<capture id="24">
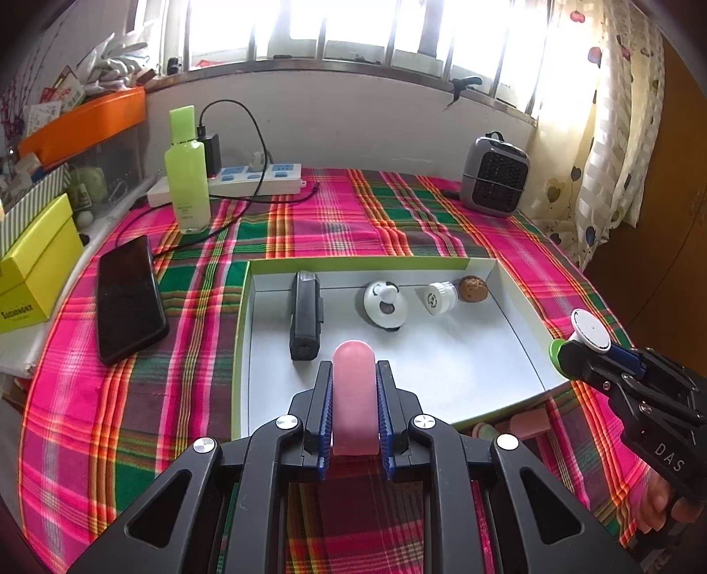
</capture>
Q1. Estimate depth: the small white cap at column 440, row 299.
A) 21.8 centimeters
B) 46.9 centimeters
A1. A

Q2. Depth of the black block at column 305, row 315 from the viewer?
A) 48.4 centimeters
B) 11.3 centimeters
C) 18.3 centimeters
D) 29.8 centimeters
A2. C

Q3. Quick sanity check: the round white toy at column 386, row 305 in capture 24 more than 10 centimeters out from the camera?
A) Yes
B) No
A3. A

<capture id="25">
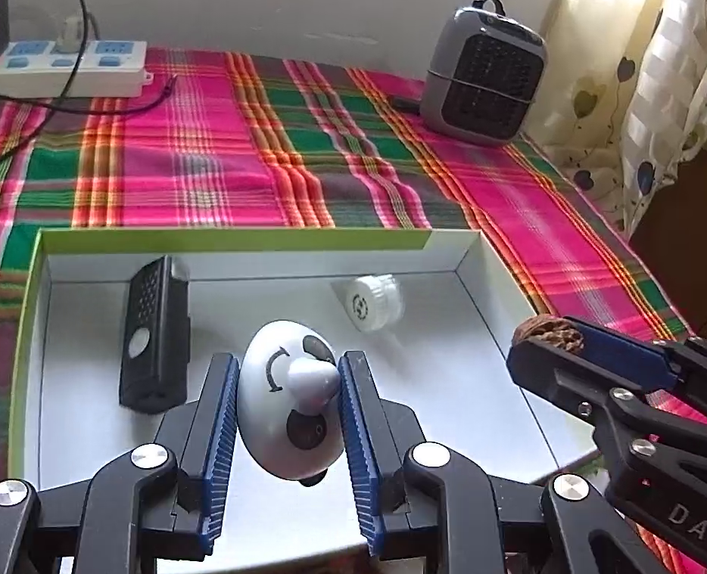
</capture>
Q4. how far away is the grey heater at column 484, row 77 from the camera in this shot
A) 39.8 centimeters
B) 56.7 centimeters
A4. A

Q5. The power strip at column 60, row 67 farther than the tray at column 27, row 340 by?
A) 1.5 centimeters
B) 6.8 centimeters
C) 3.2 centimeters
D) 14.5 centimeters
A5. D

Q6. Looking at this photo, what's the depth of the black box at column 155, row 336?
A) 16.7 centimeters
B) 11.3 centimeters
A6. A

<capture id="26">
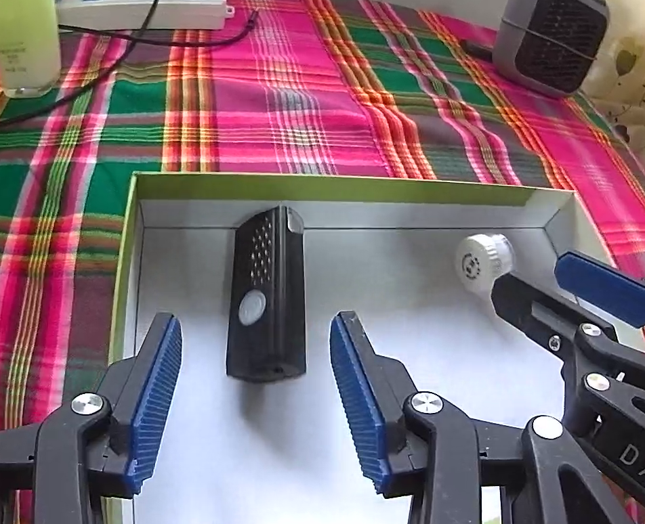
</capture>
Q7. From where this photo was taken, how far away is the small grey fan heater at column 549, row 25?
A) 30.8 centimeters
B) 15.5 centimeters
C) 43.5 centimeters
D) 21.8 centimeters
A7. A

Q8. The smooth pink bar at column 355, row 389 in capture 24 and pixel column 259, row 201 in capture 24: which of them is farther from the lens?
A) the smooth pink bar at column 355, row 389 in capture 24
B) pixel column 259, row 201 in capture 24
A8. B

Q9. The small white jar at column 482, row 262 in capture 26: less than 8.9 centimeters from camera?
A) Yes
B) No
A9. B

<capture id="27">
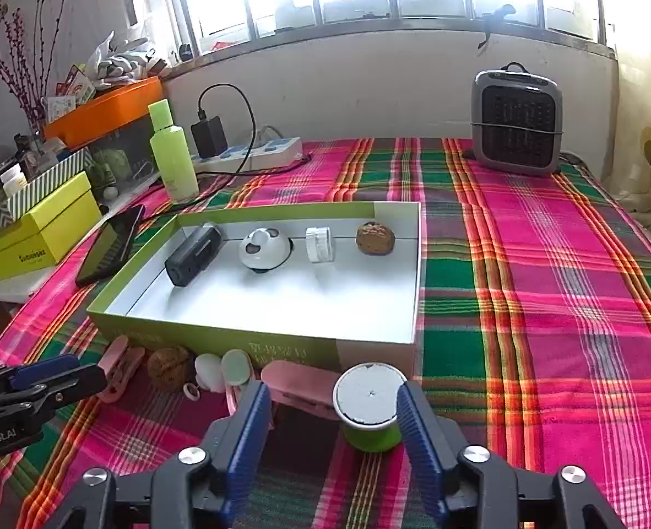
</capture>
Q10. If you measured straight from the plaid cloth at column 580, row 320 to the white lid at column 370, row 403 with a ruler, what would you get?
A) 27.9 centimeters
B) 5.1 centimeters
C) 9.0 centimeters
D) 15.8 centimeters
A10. D

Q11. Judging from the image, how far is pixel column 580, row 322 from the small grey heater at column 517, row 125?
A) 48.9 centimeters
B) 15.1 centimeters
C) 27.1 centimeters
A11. C

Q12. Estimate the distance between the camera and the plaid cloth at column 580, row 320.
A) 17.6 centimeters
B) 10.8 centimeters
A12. A

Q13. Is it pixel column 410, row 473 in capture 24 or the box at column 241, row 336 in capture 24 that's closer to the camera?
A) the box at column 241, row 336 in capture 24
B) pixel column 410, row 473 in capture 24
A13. B

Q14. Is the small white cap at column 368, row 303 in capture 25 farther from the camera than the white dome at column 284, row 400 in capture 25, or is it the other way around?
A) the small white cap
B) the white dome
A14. A

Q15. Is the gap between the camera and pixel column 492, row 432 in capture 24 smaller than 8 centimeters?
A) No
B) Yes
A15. A

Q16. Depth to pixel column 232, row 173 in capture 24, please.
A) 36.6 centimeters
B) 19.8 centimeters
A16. A

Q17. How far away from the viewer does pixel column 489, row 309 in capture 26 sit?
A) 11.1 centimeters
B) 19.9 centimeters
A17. B

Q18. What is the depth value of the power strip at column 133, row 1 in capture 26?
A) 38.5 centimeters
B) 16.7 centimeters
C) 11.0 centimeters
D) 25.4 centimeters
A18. D

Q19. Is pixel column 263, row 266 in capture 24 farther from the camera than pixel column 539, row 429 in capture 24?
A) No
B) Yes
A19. B

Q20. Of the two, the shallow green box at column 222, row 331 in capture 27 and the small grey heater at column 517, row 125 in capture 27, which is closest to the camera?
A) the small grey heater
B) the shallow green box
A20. B

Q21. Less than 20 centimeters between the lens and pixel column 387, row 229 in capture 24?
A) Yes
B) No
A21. B

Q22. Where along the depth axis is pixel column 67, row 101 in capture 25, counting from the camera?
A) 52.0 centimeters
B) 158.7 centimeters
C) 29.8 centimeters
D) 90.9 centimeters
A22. C

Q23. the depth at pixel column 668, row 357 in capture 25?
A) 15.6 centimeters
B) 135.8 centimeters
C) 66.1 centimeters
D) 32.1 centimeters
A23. A

